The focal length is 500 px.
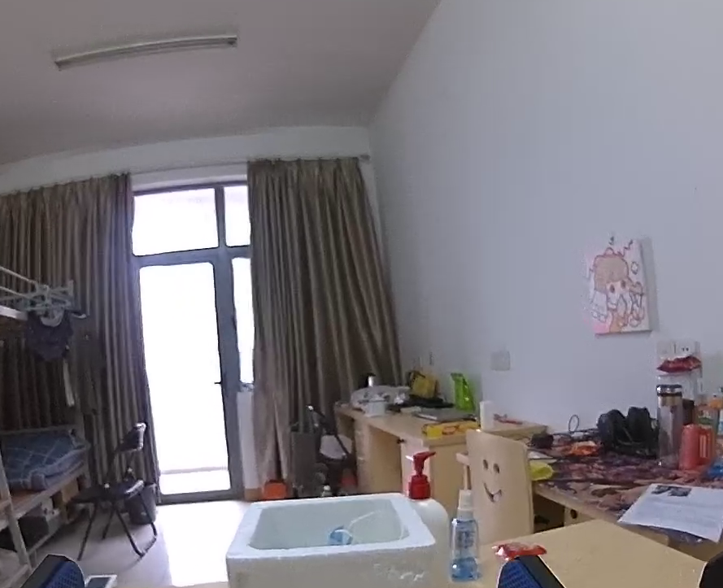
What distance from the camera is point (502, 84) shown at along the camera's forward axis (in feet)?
7.324

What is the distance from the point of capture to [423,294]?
3.445 m

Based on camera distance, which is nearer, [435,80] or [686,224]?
[686,224]

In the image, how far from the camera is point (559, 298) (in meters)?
1.950

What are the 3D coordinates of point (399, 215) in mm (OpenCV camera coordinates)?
(297, -608, 3805)

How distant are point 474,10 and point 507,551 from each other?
257.9cm

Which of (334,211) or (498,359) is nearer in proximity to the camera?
(498,359)

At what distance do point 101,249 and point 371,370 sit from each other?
2391 mm

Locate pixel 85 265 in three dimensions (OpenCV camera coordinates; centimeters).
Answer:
(-216.4, -32.0, 358.5)

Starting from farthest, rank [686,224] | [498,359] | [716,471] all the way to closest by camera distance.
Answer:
[498,359]
[686,224]
[716,471]

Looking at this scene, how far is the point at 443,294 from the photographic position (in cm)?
312.9

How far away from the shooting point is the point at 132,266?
12.252 ft

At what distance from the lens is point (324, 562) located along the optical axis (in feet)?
1.151

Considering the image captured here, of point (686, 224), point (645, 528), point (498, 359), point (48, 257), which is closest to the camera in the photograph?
point (645, 528)

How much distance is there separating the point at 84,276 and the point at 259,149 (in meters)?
1.805

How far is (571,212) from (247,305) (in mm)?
2833

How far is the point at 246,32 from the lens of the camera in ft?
9.471

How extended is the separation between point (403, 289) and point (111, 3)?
283.8cm

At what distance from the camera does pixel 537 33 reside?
1867mm

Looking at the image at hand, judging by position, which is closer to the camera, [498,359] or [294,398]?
[498,359]

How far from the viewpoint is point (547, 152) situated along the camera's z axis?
6.426 ft

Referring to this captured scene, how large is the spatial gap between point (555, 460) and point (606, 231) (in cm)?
84.9

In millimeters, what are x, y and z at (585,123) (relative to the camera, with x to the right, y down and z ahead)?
(846, -679, 1687)
